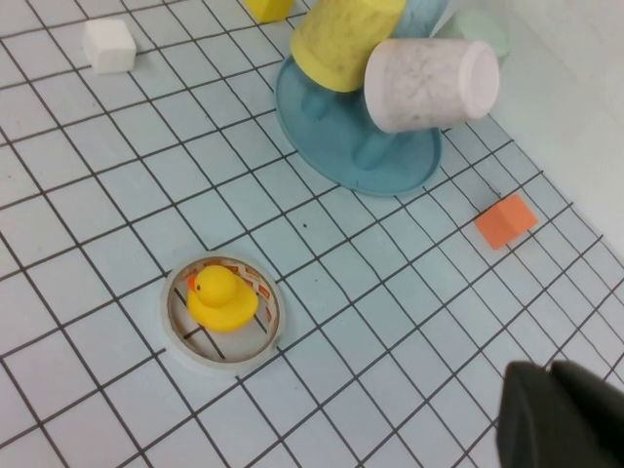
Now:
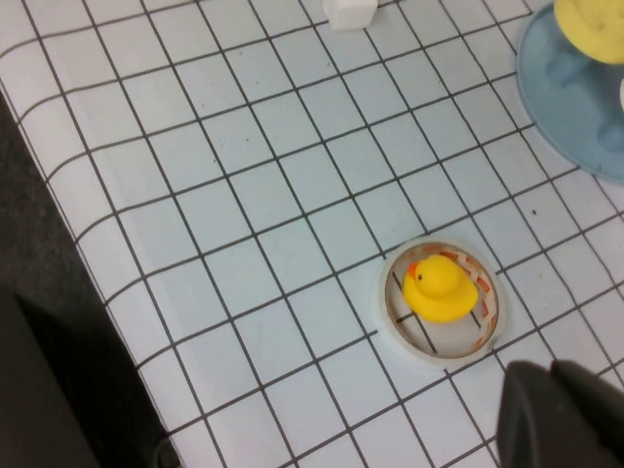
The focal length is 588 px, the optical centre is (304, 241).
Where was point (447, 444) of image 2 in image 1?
[244, 446]
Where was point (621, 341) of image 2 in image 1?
[393, 328]
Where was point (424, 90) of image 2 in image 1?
[193, 125]
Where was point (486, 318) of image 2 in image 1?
[270, 322]
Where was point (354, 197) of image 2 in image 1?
[131, 224]
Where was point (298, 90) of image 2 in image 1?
[63, 127]
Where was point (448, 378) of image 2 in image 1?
[240, 384]
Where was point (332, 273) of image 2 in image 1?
[113, 298]
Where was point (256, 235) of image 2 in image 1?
[25, 269]
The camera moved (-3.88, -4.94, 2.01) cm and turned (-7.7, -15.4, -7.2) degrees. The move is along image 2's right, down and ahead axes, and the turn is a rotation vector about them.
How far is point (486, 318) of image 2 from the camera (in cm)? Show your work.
In image 1: (270, 322)
Lens distortion: small
Corrected for the turn = (270, 322) rotated by (7.7, 15.4, 7.2) degrees = (424, 248)
Parallax in y = 248 − 318 = -70 px
Pixels from centre = 248 − 241 = 7 px
Depth = (focal length × move down − pixels from centre × move ahead) / parallax = (588 × (-4.94) − 7 × 2.01) / (-70) = (-2904.72 − 14.07) / (-70) = -2918.79 / (-70) = 41.7 cm
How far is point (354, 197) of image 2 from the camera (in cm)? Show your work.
In image 1: (131, 224)
Lens distortion: small
Corrected for the turn = (131, 224) rotated by (7.7, 15.4, 7.2) degrees = (301, 135)
Parallax in y = 135 − 197 = -62 px
Pixels from centre = 135 − 241 = -106 px
Depth = (focal length × move down − pixels from centre × move ahead) / parallax = (588 × (-4.94) − (-106) × 2.01) / (-62) = (-2904.72 − (-213.06)) / (-62) = -2691.66 / (-62) = 43.4 cm
